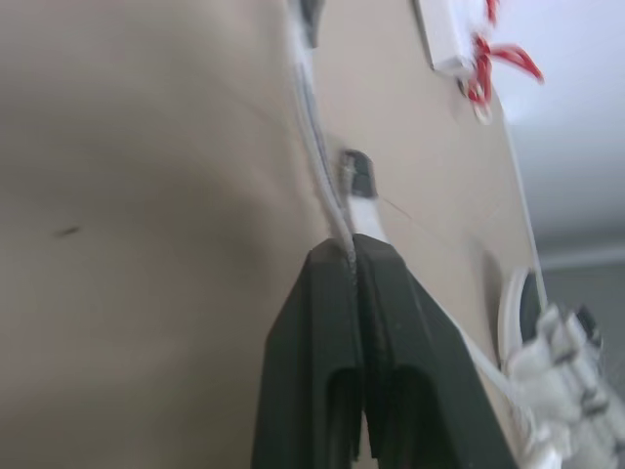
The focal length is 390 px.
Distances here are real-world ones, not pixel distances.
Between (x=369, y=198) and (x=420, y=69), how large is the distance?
0.17m

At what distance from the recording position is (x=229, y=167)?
0.10 metres

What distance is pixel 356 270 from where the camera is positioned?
0.07 m

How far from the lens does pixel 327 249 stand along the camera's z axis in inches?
3.19

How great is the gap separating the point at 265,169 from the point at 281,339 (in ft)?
0.18

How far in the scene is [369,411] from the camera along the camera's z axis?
0.218 feet

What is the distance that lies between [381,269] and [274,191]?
0.152ft

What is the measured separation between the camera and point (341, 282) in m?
0.07

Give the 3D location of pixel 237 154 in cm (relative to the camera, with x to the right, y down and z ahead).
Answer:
(-2.0, -2.0, 10.0)

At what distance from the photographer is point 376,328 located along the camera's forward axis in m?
0.06

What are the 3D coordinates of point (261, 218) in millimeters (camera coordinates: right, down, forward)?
(-14, -4, 100)

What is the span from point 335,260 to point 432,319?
0.85 inches

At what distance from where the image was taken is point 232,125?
10.2cm

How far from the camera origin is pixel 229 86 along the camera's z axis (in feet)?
0.34

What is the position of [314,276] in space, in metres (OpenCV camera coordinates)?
(0.000, 0.008, 0.072)

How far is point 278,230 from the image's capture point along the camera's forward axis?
0.10 meters

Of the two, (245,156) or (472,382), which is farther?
(245,156)
